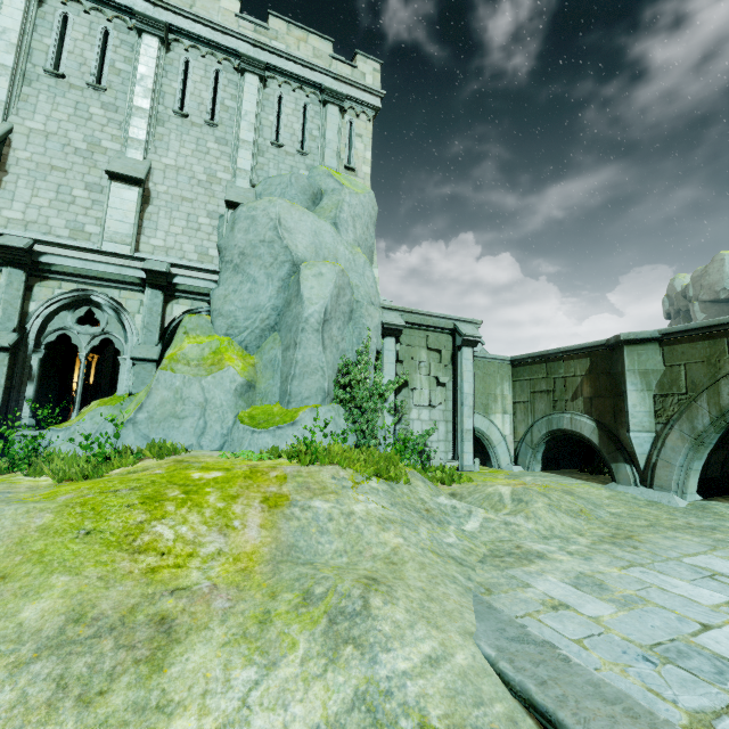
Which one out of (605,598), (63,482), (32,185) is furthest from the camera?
(32,185)

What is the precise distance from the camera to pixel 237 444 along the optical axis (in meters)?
8.96

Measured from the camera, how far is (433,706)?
2.73 m

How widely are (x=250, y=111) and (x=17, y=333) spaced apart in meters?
10.2

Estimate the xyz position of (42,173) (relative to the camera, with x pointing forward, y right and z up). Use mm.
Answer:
(10328, -9118, 5406)

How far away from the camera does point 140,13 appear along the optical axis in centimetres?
1160

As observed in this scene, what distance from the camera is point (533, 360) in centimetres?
1518

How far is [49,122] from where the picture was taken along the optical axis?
35.0ft

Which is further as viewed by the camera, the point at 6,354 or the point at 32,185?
the point at 32,185

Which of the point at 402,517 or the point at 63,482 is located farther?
the point at 63,482

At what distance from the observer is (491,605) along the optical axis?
13.4ft

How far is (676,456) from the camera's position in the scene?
10.2m

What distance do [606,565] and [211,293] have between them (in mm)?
11523

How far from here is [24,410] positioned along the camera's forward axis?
9.63 meters

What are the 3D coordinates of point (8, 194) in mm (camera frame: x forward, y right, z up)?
(9906, -9674, 4628)

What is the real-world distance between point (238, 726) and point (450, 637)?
1880 mm

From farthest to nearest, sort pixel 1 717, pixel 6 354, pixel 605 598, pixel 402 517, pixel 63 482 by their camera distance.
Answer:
pixel 6 354, pixel 63 482, pixel 402 517, pixel 605 598, pixel 1 717

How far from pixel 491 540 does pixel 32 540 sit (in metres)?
6.45

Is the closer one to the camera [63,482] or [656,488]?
[63,482]

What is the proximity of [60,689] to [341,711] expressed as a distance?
2.06 meters

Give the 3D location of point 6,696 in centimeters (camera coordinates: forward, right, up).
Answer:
(259, -255, -236)

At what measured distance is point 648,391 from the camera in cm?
1107

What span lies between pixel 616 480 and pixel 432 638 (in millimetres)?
11204
